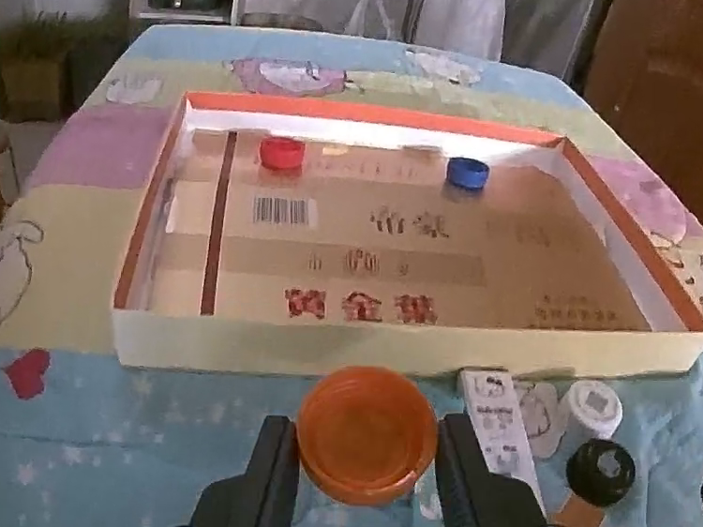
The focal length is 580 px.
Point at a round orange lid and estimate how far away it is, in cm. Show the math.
Position in the image: (367, 444)
Edge pixels: (366, 367), (366, 506)
Apparent size = 506 − 367 = 139 px
Real size ≈ 3.0 cm
Distance from the camera = focal length × real size ÷ apparent size = 580 × 3.0 ÷ 139 = 12.5 cm
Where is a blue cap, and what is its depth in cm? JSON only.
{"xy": [468, 174], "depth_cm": 38.9}
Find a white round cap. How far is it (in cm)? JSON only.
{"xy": [594, 409], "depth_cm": 24.5}
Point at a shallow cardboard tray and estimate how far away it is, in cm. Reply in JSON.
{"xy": [405, 355], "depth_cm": 24.6}
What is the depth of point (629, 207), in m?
0.445
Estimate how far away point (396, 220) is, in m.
0.342
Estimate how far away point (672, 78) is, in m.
0.873
